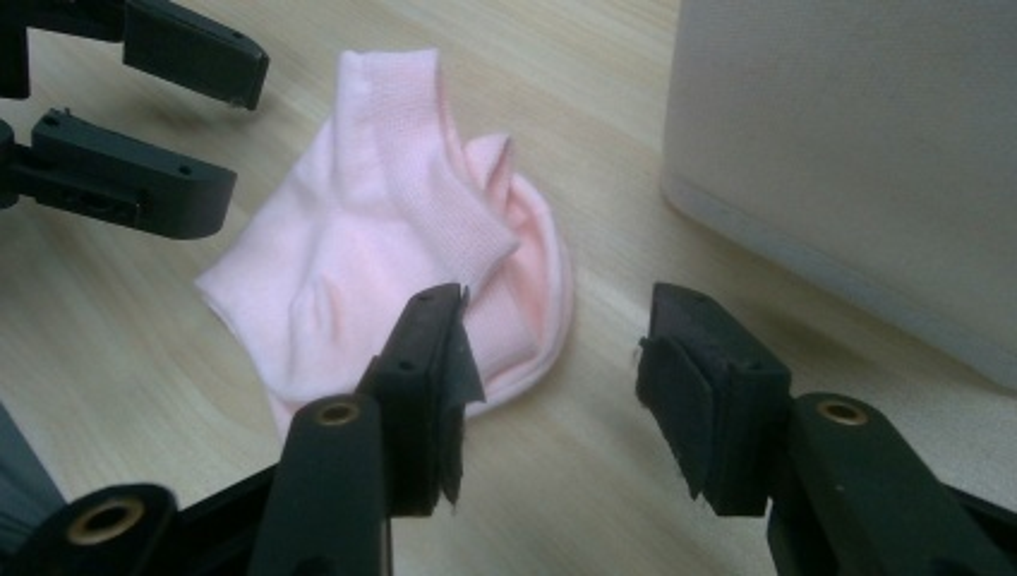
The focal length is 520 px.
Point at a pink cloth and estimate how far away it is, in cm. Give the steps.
Position in the image: (404, 210)
Opposite edges: (237, 335), (516, 174)
Apparent span = √((516 - 237)² + (335 - 174)²) = 322 px
Actual span ≈ 8.9 cm
Distance = focal length × actual span / apparent span = 520 × 8.9 / 322 = 14.4 cm
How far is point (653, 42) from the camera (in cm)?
16.9
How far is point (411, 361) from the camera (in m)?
0.071
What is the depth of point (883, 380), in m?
0.121
